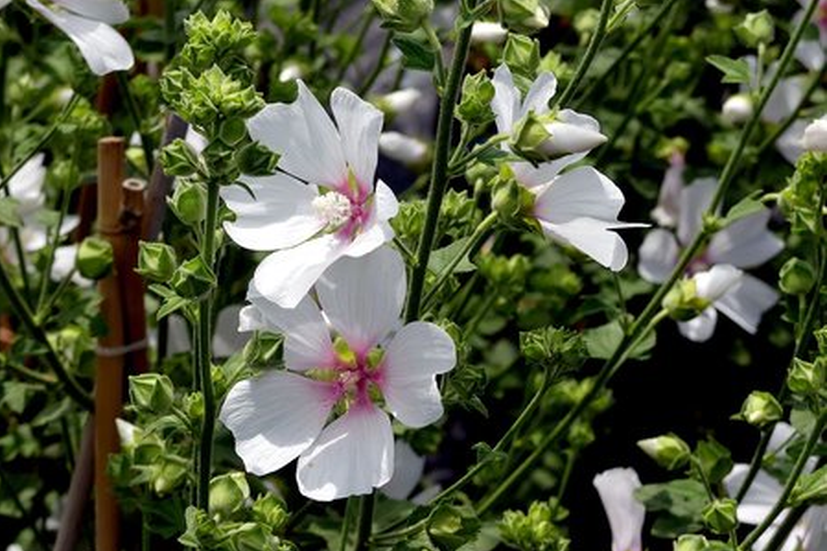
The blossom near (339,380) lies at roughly 73.0 cm from the camera.
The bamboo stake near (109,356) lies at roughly 89.5 cm from the camera.
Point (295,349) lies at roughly 71.7 cm from the camera.
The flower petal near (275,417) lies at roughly 71.6 cm from the camera.
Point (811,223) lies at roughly 82.2 cm from the camera.
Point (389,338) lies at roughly 72.3 cm from the camera.
